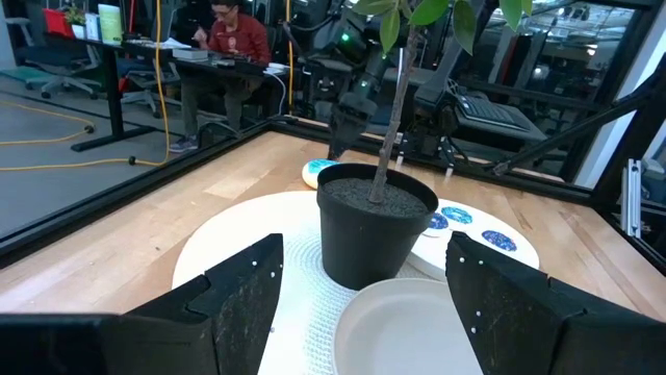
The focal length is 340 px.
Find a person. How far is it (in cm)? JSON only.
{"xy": [234, 42], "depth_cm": 210.5}
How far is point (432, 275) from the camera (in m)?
0.369
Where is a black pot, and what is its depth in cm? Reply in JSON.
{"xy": [376, 218], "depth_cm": 28.6}
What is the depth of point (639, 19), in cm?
295.5
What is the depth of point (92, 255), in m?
0.326
